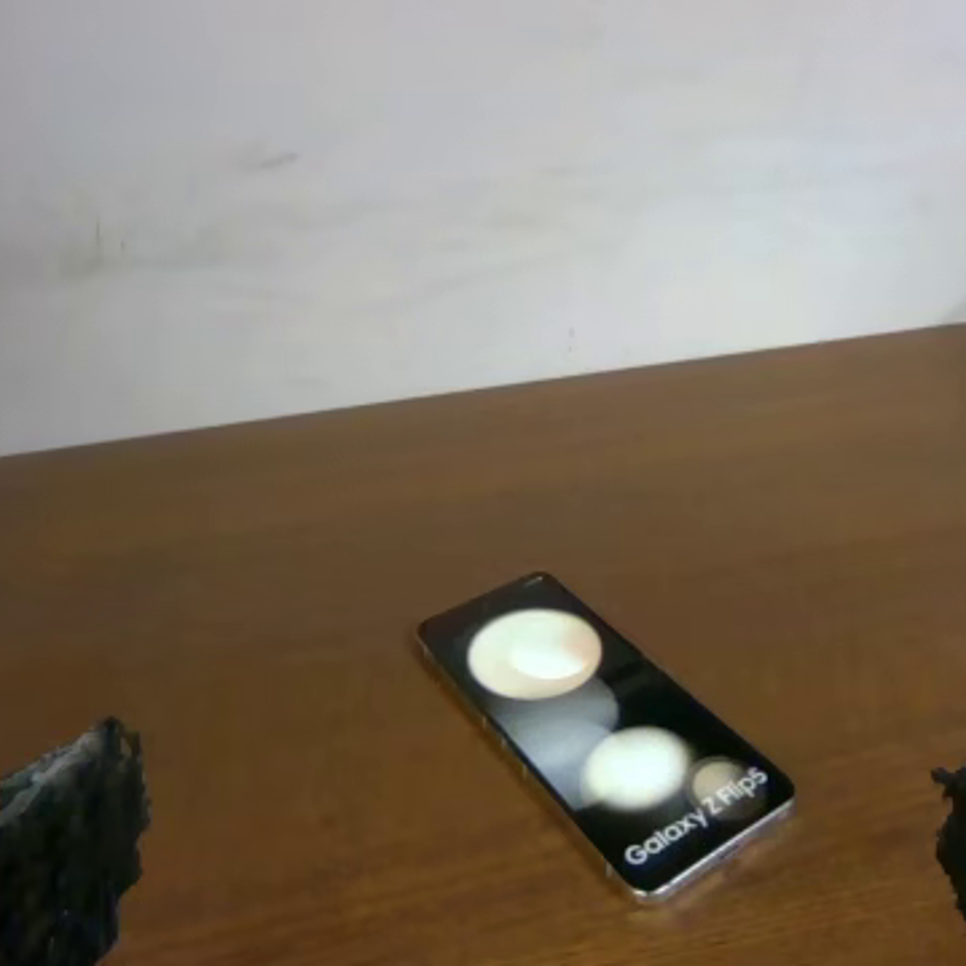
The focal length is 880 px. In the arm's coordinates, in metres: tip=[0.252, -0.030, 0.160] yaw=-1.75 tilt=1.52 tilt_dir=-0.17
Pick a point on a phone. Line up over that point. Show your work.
Phone: pixel (664, 787)
Where the gripper would land: below the picture
Error right in the picture ≈ 0.022 m
Error up in the picture ≈ 0.147 m
Picture right, in the arm's axes = (cos(yaw), sin(yaw)) = (cos(-1.75), sin(-1.75)) = (-0.178, -0.984)
Picture up, in the arm's axes = (-sin(yaw), cos(yaw)) = (0.984, -0.178)
Move = error right · picture right + error up · picture up = 0.022 · (-0.178, -0.984) + 0.147 · (0.984, -0.178) = (0.141, -0.048) m
Goal = tip + move = (0.252, -0.030) + (0.141, -0.048) = (0.393, -0.078) m
Distance to move = √(0.141² + (-0.048)²) = 0.149 m
Lined up before moving (within 0.02 m)? 0.149 ≥ 0.02, so no
